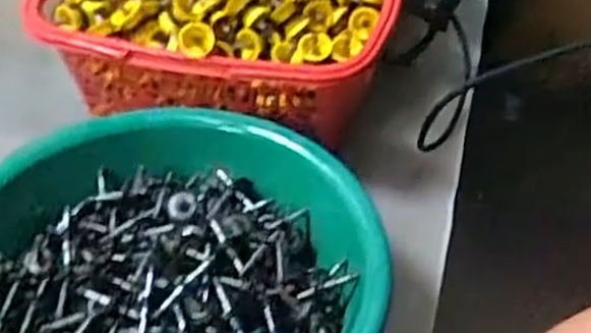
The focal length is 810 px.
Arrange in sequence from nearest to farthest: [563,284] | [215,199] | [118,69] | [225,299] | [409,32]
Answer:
[225,299] → [215,199] → [118,69] → [409,32] → [563,284]

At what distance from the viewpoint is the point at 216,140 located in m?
0.581

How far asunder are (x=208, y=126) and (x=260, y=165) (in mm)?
46

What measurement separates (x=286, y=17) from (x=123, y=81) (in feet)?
0.436

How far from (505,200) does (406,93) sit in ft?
3.014

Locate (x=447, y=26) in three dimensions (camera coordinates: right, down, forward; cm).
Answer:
(13.8, -12.7, 73.0)

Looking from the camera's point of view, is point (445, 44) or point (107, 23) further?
point (445, 44)

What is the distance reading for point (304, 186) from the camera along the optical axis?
0.562m

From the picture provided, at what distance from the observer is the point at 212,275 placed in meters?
0.509

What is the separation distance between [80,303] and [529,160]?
3.886ft

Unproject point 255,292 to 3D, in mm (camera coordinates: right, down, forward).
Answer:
(-24, 79, 509)

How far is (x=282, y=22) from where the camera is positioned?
0.623 m

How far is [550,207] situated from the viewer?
5.174ft

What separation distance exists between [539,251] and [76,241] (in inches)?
49.63

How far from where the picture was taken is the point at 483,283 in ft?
5.441

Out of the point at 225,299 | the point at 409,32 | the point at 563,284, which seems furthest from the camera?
the point at 563,284

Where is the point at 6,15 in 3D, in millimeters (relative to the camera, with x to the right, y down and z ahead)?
(-282, -148, 832)

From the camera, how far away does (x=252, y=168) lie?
22.85 inches

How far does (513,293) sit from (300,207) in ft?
3.943

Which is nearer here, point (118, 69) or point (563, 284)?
point (118, 69)

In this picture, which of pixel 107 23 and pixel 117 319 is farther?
pixel 107 23

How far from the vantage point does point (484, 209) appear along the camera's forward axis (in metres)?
1.612

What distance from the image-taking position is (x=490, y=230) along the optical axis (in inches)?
64.02
